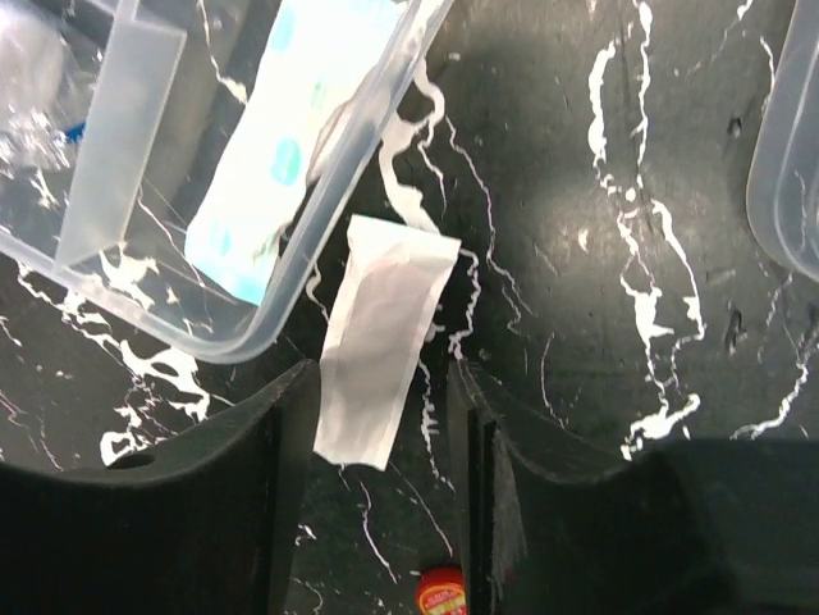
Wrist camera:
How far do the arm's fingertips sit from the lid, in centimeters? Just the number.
10.6

